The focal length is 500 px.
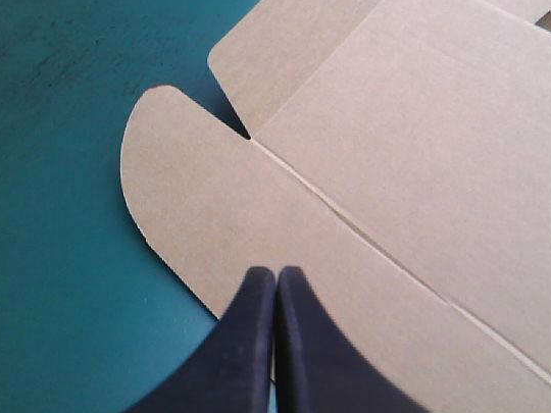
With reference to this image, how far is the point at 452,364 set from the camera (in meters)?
0.289

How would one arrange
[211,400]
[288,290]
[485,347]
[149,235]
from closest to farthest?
[211,400] < [288,290] < [485,347] < [149,235]

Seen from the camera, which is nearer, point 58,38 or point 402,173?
point 402,173

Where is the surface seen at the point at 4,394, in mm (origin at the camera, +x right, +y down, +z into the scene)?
(-152, 105, 291)

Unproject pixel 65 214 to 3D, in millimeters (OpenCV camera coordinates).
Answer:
(-149, 6, 360)

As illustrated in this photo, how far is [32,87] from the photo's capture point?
434 mm

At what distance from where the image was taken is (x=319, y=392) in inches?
2.86

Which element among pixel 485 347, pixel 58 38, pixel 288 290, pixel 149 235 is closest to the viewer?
pixel 288 290

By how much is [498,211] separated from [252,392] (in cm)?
27.3

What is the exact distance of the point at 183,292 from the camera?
32.7 cm

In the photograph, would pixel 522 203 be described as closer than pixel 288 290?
No

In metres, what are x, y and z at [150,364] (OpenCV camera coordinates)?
(-0.073, 0.091, 0.301)

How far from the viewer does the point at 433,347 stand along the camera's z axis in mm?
294

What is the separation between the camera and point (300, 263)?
325 millimetres

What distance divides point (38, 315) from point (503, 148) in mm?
306

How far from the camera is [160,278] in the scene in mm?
332

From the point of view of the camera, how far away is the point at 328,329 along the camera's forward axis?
0.301 feet

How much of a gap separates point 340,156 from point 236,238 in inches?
3.53

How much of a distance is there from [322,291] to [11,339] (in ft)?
0.621

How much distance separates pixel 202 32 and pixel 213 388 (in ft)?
1.504

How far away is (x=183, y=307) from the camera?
1.053 feet

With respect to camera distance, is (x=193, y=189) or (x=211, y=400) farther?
(x=193, y=189)

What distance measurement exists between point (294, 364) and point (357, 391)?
1.2 cm
